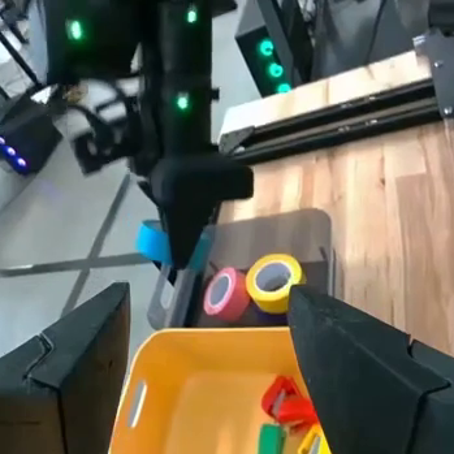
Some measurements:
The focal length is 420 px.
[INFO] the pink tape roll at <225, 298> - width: 5 centimeters
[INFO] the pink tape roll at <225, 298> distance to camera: 46 centimeters
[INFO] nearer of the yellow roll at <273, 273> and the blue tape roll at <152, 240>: the blue tape roll
